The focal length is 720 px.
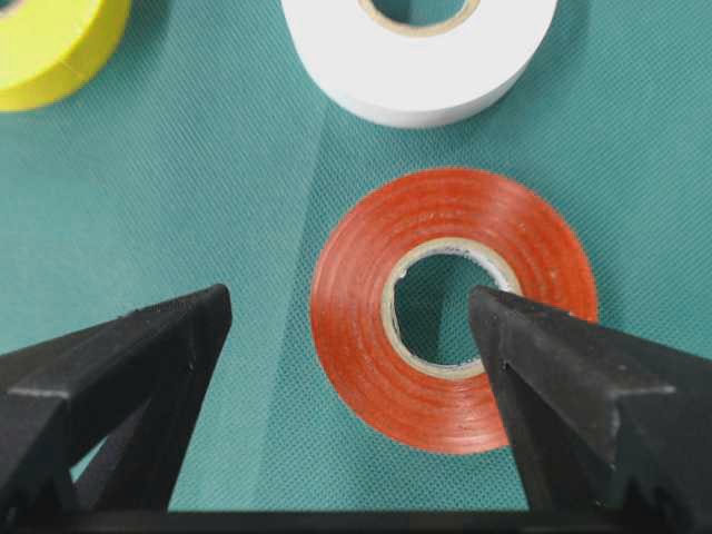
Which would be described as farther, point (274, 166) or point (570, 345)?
point (274, 166)

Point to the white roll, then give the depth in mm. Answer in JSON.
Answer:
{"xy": [423, 67], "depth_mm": 191}

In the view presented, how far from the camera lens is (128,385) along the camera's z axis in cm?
10.4

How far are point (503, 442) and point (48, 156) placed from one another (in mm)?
152

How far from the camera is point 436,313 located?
8.02 inches

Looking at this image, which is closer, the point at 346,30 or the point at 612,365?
the point at 612,365

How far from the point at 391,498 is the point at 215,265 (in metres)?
0.082

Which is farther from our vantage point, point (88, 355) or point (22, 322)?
point (22, 322)

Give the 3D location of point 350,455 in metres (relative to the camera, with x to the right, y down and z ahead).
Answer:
(0.000, 0.050, 0.201)

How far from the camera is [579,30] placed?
0.210 meters

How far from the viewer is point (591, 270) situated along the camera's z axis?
20.3 centimetres

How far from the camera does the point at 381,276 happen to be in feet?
0.619

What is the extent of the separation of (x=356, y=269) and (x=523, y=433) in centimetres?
7.6

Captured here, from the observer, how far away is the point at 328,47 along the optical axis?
0.192 meters

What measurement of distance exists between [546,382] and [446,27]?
0.386 ft

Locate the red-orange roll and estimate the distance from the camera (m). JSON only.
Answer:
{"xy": [446, 211], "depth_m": 0.190}

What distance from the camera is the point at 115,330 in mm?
115

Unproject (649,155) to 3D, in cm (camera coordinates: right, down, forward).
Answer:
(8.4, -3.5, 20.5)

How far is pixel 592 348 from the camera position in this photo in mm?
103
